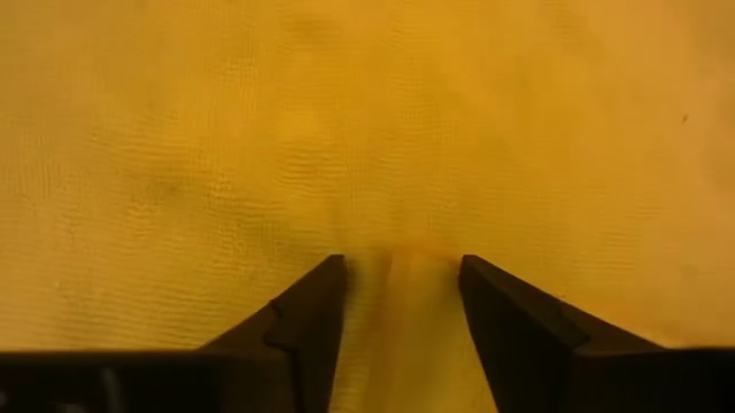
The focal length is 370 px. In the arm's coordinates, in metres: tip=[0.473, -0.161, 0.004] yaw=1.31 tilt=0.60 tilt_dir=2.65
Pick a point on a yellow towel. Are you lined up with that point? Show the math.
Yellow towel: at (244, 137)
Spot straight below the gripper: (404, 275)
Error right in the picture ≈ -0.048 m
Error up in the picture ≈ 0.039 m
Picture right, in the arm's axes = (cos(yaw), sin(yaw)) = (cos(1.31), sin(1.31)) = (0.258, 0.966)
Picture up, in the arm's axes = (-sin(yaw), cos(yaw)) = (-0.966, 0.258)
Move = error right × picture right + error up × picture up = -0.048 × (0.258, 0.966) + 0.039 × (-0.966, 0.258) = (-0.050, -0.036) m
New position = tip + move = (0.473, -0.161) + (-0.050, -0.036) = (0.423, -0.197) m
Length of the move = √((-0.050)² + (-0.036)²) = 0.062 m
Lined up (within 0.02 m)? 0.062 ≥ 0.02, so no
